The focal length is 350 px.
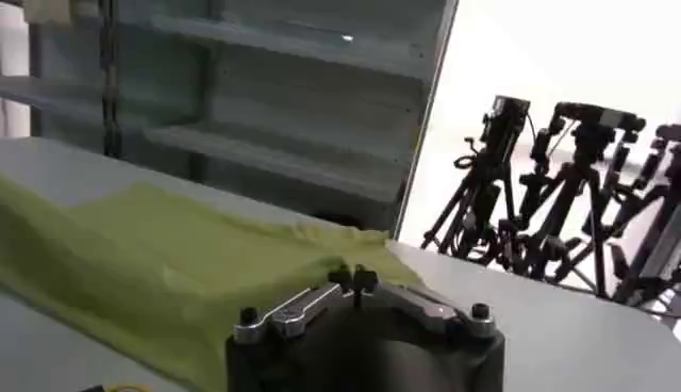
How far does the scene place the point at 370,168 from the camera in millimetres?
1243

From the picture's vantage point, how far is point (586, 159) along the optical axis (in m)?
1.062

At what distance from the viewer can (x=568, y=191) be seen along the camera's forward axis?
3.569 feet

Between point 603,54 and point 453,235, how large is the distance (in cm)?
90.4

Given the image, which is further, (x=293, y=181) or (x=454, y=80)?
(x=293, y=181)

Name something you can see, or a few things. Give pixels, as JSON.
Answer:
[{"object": "cloth", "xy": [160, 266]}]

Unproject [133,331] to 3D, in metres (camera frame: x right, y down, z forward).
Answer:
(-0.183, 0.112, 0.303)

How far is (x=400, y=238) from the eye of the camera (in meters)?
1.487

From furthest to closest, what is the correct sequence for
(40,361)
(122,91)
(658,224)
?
(122,91) → (658,224) → (40,361)

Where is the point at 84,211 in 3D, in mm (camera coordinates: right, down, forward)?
(-367, 12, 492)

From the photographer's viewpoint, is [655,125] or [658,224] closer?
[658,224]

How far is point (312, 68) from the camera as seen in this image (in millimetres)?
1371

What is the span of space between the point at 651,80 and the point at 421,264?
1.371 m

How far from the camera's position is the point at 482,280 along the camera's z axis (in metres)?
0.522

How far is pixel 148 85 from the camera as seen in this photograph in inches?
48.11

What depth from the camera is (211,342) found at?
0.291m

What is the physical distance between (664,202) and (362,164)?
36.70 inches

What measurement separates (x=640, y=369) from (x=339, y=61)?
2.986ft
